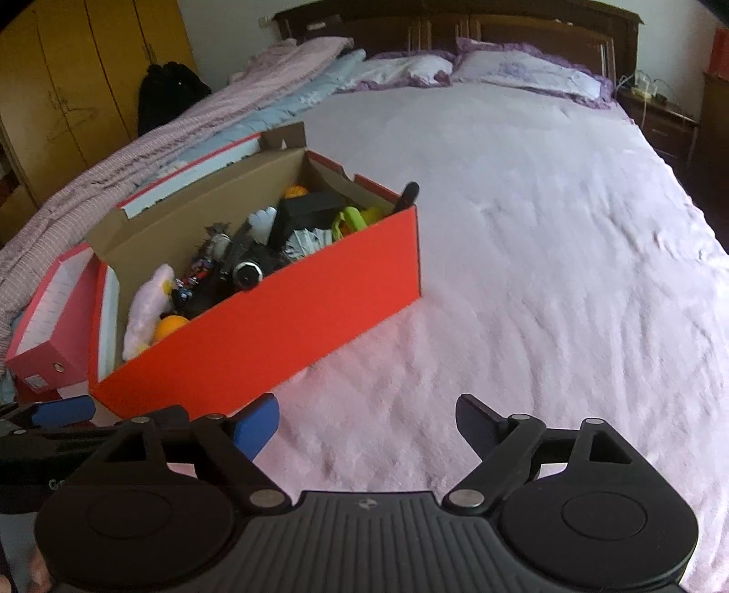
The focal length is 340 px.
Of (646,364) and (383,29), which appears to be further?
(383,29)

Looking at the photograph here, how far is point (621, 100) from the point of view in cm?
100.5

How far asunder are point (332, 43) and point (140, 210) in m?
1.449

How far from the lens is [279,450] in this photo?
0.282 m

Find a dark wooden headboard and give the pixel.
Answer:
(501, 27)

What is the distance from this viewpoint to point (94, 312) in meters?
0.278

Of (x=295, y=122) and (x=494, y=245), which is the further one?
(x=295, y=122)

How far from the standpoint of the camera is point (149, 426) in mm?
76

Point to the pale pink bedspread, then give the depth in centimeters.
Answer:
(546, 228), 43.9 centimeters

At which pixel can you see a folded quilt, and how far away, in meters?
(136, 160), 0.678 meters

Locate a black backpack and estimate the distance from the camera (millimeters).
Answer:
[169,93], 1745 millimeters

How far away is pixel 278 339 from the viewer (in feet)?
0.974

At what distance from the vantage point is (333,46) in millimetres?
1311

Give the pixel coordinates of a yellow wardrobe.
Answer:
(68, 68)

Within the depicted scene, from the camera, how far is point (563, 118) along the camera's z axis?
2.662ft

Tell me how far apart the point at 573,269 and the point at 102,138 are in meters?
2.574

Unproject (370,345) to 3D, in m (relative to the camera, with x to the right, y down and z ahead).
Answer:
(0.002, 0.029, 0.346)

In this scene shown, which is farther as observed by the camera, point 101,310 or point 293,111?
point 293,111

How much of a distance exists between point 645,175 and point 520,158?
1.102ft

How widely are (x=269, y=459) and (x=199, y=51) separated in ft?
9.845

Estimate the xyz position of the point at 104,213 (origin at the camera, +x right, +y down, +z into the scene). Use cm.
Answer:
(-65.5, -25.8, 62.5)

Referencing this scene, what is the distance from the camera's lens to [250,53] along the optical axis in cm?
177.2
